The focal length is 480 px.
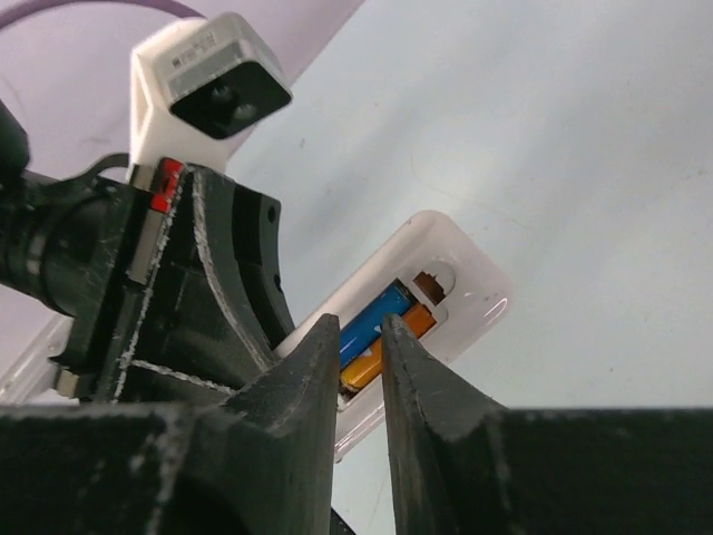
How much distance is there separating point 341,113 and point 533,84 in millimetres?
229

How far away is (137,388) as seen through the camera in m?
0.176

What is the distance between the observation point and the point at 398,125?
22.21 inches

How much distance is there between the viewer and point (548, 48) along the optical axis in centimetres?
52.9

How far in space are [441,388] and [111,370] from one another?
13.7cm

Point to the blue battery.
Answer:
[375,318]

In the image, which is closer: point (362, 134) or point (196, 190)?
point (196, 190)

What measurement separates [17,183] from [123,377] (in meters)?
0.105

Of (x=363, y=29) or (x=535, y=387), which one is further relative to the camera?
(x=363, y=29)

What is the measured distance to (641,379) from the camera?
366 millimetres

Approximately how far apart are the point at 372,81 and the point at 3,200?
486 mm

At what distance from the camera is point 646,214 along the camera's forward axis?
415mm

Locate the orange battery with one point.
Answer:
[418, 323]

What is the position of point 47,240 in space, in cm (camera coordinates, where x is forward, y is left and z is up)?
(19.7, 12.7, 1.1)

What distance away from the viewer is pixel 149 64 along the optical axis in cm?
18.3

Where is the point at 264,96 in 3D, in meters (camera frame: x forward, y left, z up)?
(0.202, 0.039, 0.072)

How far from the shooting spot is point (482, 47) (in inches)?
22.27

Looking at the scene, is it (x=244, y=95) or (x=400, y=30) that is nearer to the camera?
(x=244, y=95)

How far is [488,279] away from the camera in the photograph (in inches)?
6.49
